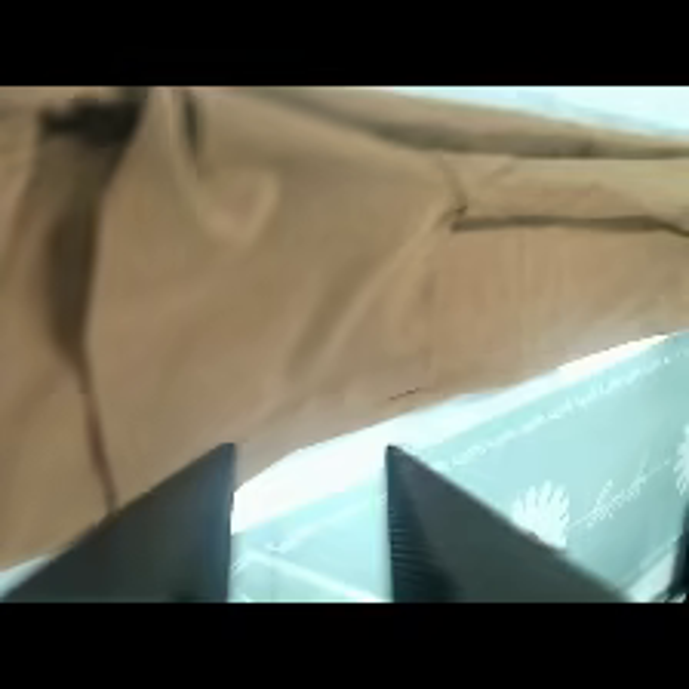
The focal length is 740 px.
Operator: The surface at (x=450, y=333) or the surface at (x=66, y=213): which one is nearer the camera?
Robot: The surface at (x=66, y=213).
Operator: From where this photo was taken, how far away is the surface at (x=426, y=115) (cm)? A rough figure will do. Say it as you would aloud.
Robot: Thirty-four centimetres.
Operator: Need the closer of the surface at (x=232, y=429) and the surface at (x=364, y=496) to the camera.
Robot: The surface at (x=232, y=429).
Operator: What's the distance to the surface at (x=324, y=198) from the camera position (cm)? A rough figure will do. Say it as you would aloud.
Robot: Thirty-two centimetres.
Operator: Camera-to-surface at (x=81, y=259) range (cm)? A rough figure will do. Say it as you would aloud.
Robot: Twenty-five centimetres.
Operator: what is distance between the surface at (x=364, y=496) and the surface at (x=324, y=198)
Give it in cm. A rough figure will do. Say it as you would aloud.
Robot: Seventeen centimetres.
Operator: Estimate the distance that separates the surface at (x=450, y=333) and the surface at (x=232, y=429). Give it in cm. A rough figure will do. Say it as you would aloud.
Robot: Fourteen centimetres.
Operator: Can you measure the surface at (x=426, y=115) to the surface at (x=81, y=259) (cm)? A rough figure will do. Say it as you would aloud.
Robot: Eighteen centimetres.
